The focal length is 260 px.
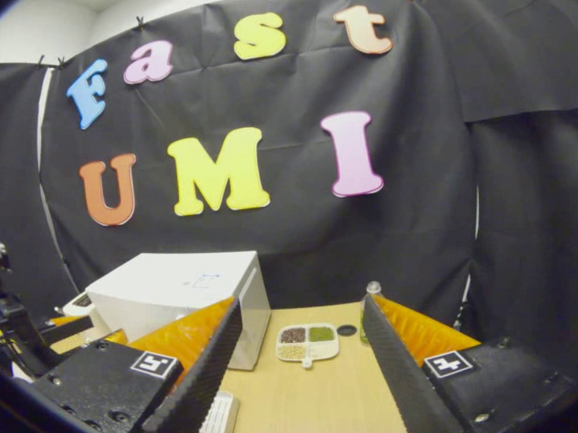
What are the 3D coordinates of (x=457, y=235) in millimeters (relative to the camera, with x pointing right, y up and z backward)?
(616, -90, -783)

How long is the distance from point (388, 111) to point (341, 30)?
1.399 feet

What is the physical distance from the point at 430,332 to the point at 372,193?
74.0cm

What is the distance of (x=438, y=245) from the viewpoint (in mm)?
797

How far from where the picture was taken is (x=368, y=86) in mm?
727

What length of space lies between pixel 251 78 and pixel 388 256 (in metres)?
0.854

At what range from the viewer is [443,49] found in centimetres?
63.3

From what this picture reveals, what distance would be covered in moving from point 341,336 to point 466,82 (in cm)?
101.3

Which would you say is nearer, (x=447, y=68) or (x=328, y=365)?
(x=328, y=365)

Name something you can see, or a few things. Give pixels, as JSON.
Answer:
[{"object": "wall", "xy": [537, 173]}]

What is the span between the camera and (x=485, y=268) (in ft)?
2.327

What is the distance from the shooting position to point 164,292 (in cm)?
47.8

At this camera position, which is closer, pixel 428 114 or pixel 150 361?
pixel 150 361

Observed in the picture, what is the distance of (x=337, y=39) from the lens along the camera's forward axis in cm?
70.9

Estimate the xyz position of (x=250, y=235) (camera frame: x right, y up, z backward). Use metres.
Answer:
(-0.132, -0.076, -0.859)

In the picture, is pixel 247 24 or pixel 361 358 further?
pixel 247 24

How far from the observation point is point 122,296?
18.08 inches

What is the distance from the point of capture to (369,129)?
74.7cm
